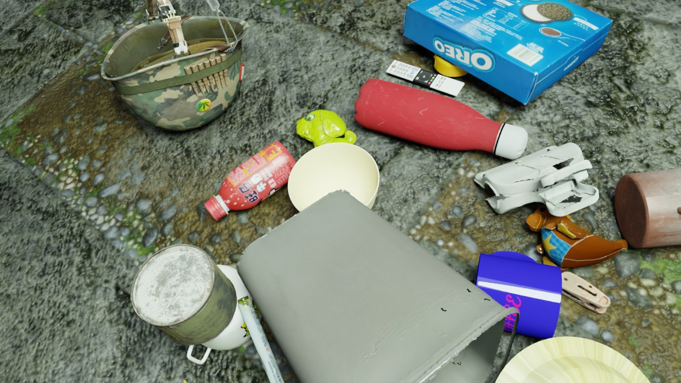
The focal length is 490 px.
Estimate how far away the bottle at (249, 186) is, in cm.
69.2
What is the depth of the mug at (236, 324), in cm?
59.4
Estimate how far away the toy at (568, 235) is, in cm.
58.5
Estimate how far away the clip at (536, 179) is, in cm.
60.4
